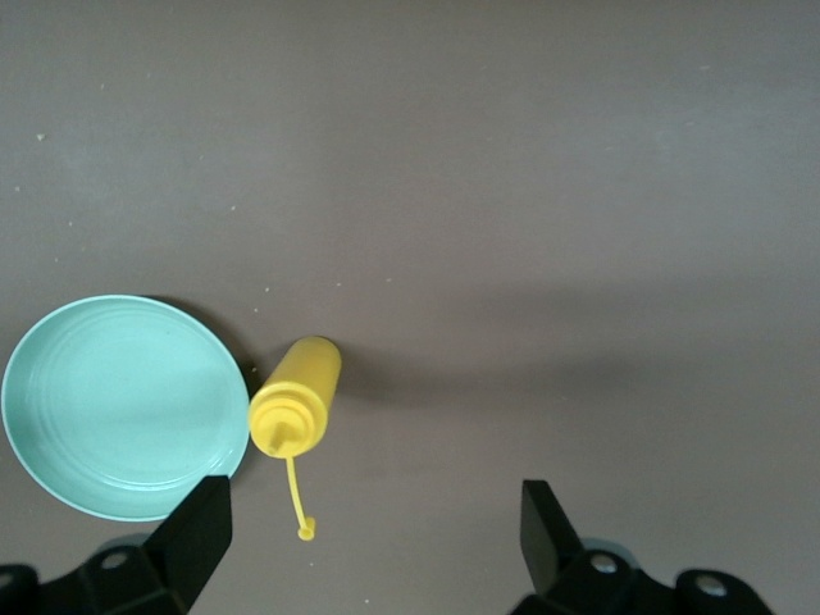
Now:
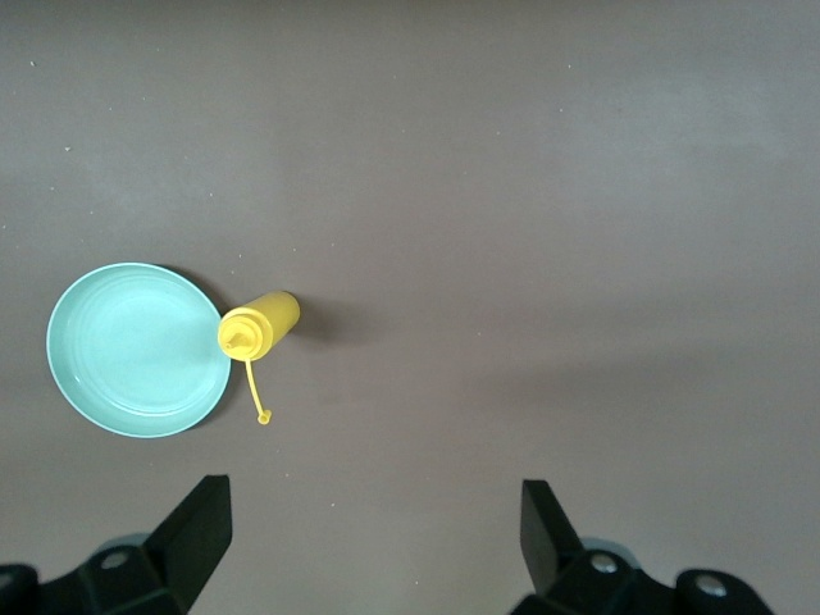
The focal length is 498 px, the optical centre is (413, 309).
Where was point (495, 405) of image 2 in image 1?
[576, 485]
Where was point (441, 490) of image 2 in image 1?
[502, 584]
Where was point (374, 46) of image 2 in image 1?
[460, 25]
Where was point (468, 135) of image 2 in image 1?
[571, 148]
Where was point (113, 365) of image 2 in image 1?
[92, 424]
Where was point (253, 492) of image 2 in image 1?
[266, 584]
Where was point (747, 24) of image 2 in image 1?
out of view
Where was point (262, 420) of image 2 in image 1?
[303, 535]
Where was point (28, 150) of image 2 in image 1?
out of view
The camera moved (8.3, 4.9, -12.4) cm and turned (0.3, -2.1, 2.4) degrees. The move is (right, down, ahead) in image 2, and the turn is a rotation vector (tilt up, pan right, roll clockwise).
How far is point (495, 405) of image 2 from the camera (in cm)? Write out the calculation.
Match in image 1: (576, 485)
Lens distortion: small
Without the rotation = (576, 485) rotated by (-0.3, 2.1, -2.4) degrees = (604, 483)
Disparity in x = 604 - 495 = 109 px
Pixels from centre = 604 - 413 = 191 px
Depth = (focal length * move right - pixels from centre * move ahead) / disparity = (498 * 8.3 - 191 * (-12.4)) / 109 = (4133.4 - (-2368.4)) / 109 = 6501.8 / 109 = 59.6 cm
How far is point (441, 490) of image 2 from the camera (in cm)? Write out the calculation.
Match in image 1: (502, 584)
Lens distortion: small
Without the rotation = (502, 584) rotated by (-0.3, 2.1, -2.4) degrees = (533, 585)
Disparity in y = 585 - 490 = 95 px
Pixels from centre = 585 - 309 = 276 px
Depth = (focal length * move down - pixels from centre * move ahead) / disparity = (498 * 4.9 - 276 * (-12.4)) / 95 = (2440.2 - (-3422.4)) / 95 = 5862.6 / 95 = 61.7 cm
